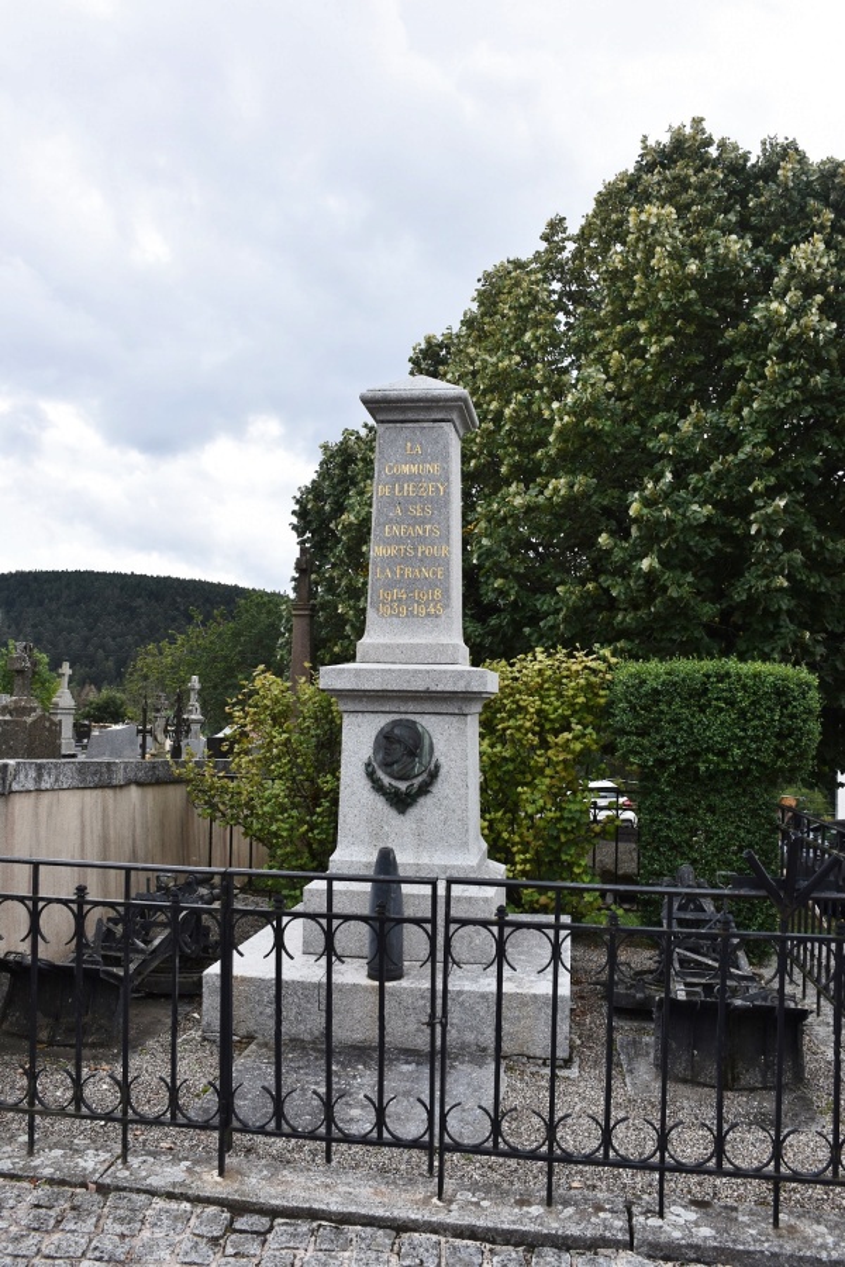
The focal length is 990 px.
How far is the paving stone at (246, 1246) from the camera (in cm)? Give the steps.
Edge pixels: (226, 1242), (261, 1250)
True size: about 12.2 cm
Size in the image = sqrt((261 - 226)^2 + (1250 - 1242)^2) = 36 px
Depth = focal length * true size / size in the image = 990 * 12.2 / 36 = 335.5 cm
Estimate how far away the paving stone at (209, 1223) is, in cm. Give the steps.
Edge pixels: (193, 1224), (229, 1224)
True size: about 12.8 cm
Size in the image = 229 - 193 = 36 px
Depth = focal length * true size / size in the image = 990 * 12.8 / 36 = 352.0 cm
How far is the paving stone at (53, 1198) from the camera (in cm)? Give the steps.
Edge pixels: (31, 1195), (70, 1201)
True size: about 14.3 cm
Size in the image = sqrt((70 - 31)^2 + (1201 - 1195)^2) = 39 px
Depth = focal length * true size / size in the image = 990 * 14.3 / 39 = 363.0 cm
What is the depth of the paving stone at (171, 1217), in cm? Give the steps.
Edge pixels: (144, 1216), (191, 1216)
True size: about 16.6 cm
Size in the image = 191 - 144 = 47 px
Depth = focal length * true size / size in the image = 990 * 16.6 / 47 = 349.7 cm
